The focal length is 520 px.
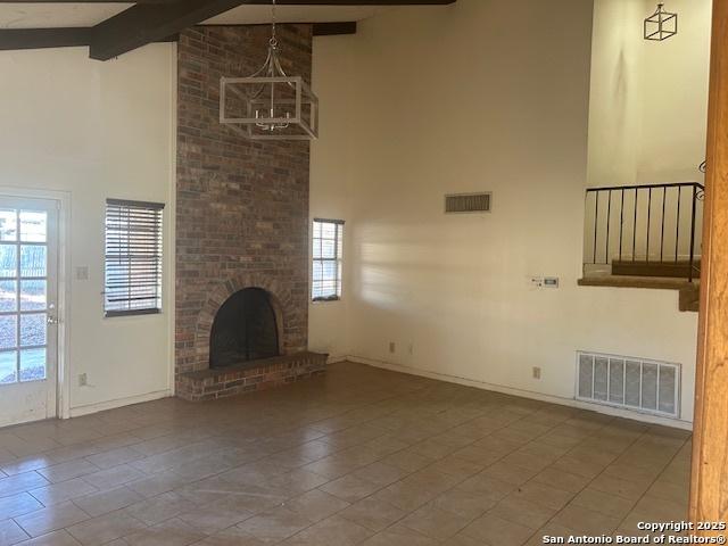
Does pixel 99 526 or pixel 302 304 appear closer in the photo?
pixel 99 526

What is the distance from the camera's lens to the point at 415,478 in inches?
143

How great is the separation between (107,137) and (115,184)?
448mm

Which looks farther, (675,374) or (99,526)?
(675,374)

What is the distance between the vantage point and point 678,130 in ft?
20.6

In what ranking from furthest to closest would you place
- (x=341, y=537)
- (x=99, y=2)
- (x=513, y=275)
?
(x=513, y=275), (x=99, y=2), (x=341, y=537)

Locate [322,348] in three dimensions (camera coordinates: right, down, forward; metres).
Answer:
(-0.57, 1.04, 7.14)

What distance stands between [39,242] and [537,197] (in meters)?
4.83

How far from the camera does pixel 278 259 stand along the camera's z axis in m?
6.43

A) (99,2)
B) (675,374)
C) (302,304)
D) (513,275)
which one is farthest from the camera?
(302,304)

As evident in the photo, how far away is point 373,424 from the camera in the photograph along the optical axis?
475 centimetres

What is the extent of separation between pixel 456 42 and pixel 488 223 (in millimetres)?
2217

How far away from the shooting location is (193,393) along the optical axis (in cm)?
528

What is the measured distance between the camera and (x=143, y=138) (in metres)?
5.17

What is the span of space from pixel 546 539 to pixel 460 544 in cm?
50

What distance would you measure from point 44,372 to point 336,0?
4.61 meters

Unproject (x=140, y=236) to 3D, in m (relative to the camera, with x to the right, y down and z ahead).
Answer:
(-2.23, -0.37, 5.20)

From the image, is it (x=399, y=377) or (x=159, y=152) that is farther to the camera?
(x=399, y=377)

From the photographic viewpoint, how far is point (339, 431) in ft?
14.9

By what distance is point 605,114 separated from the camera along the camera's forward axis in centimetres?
570

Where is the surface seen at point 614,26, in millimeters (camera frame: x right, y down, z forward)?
(2776, -2726, 5754)

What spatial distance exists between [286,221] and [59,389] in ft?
10.0

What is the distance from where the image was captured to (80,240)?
4746 mm
